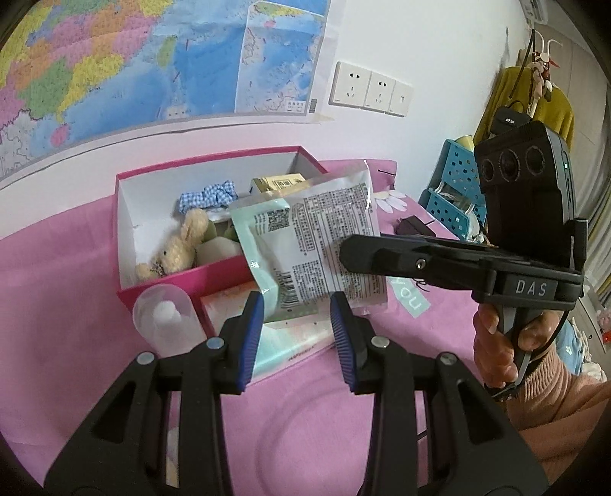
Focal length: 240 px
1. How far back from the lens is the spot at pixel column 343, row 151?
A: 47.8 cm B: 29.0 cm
A
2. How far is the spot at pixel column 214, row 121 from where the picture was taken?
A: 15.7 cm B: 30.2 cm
B
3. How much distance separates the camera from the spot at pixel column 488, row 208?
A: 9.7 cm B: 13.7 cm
B
